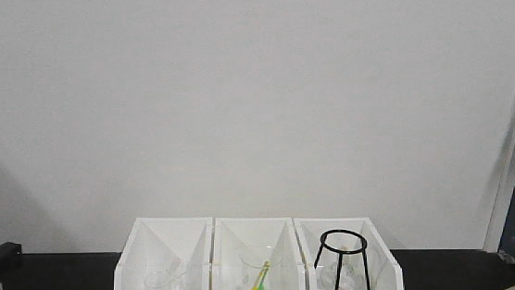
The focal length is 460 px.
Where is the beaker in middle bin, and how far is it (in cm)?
(256, 268), 93.7 cm
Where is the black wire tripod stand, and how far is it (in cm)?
(333, 231), 91.4 cm
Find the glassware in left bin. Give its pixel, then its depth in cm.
(160, 287), 85.7 cm
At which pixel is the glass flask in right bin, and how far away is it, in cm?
(350, 289), 85.3 cm
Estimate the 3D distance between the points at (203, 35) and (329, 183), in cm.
38.4
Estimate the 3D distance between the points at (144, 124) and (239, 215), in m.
0.273
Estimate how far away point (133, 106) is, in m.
0.881
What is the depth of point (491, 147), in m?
0.933
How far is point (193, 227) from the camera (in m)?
0.916
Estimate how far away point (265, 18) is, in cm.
82.5
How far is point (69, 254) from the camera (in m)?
1.014
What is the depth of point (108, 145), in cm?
91.4
